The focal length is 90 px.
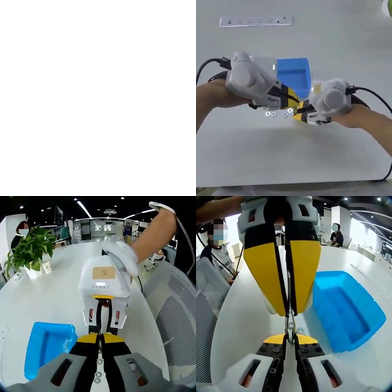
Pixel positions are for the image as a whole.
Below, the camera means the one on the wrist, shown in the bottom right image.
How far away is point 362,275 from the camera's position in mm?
309

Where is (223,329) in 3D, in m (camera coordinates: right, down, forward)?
(-0.152, 0.076, 0.129)

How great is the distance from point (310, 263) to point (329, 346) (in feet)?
0.439

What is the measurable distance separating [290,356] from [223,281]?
29.3 cm

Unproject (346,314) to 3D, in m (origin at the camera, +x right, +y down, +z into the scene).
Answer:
(0.114, 0.044, 0.159)

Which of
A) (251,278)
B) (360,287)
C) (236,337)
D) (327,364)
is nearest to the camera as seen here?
(327,364)

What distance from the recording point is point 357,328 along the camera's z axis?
132mm

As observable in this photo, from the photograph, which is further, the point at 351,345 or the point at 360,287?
the point at 360,287

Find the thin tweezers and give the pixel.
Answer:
(289, 298)

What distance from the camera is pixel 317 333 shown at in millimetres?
136

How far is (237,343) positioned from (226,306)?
0.113m

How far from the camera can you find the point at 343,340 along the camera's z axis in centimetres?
8.3

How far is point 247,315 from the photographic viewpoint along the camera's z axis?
16.1 cm

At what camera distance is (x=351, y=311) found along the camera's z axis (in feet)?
0.541

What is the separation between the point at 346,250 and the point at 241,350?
105.7 centimetres

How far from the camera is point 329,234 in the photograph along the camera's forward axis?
2912mm

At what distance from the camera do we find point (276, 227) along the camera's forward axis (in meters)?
0.672

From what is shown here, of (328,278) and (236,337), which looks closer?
(236,337)
